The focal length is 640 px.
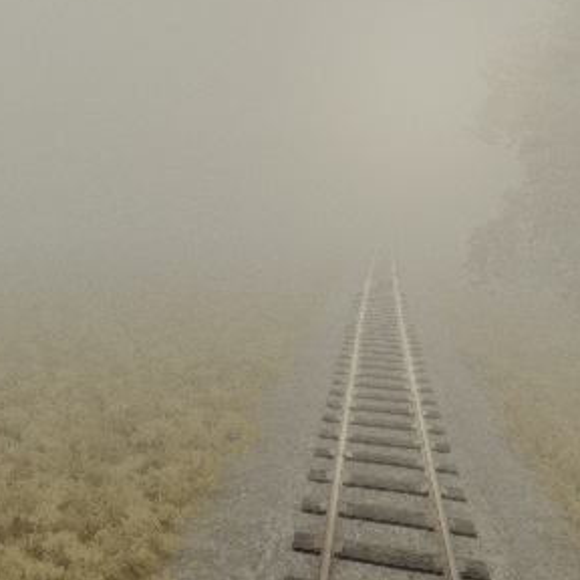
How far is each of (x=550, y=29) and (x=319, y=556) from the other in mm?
32076

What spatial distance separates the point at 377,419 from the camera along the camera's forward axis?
14.4m

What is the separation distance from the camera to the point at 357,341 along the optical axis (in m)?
22.1

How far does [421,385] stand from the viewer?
17.9 metres

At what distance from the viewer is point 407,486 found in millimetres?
10915

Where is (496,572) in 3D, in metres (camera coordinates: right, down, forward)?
(2.67, 3.71, 8.49)

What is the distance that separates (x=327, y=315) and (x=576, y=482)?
56.6 feet

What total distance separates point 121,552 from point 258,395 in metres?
8.63

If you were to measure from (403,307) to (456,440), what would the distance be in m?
18.5

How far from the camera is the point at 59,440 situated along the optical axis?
12618 millimetres

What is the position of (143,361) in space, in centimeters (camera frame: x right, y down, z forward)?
(-443, 217, 1916)

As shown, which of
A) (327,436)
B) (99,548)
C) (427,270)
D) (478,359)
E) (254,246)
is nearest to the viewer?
(99,548)

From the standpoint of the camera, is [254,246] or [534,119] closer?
[534,119]

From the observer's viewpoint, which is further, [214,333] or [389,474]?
[214,333]

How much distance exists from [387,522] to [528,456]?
5.70 meters

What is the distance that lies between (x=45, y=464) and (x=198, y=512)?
3.51 metres

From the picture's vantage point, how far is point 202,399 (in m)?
16.4

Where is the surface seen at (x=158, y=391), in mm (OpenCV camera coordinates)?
(-3512, 2707, 16755)

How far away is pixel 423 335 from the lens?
25375 mm

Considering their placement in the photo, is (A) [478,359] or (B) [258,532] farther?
(A) [478,359]

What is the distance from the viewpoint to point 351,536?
904 centimetres

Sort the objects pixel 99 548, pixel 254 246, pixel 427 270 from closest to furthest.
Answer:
pixel 99 548
pixel 427 270
pixel 254 246
